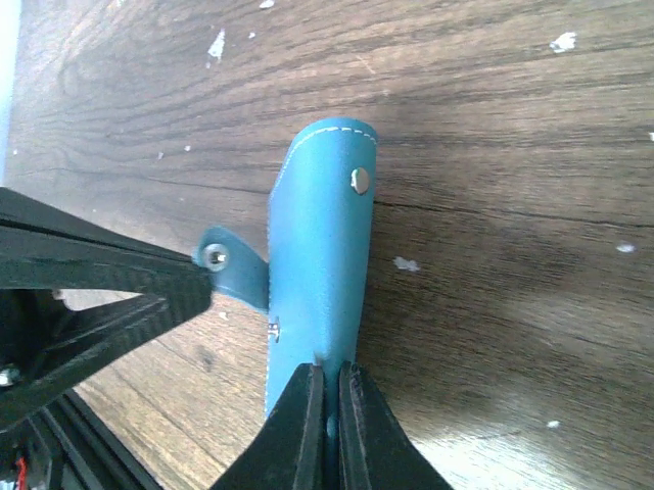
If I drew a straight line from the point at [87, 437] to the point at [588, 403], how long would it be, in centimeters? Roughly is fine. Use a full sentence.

The straight-line distance between the point at [87, 437] and the point at [588, 403] is 35 centimeters.

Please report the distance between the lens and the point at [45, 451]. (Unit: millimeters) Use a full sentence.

Along the camera's viewing axis, the point at [45, 451] is 338 millimeters out.

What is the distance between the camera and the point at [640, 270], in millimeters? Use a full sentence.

Seen from the camera, the point at [640, 270] lies at a depth of 95 millimeters.

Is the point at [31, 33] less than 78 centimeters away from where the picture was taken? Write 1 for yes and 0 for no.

1

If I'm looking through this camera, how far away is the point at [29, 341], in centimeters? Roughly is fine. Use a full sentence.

The camera sees the point at [29, 341] at a depth of 13 centimeters.

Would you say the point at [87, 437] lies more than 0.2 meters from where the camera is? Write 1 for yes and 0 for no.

1

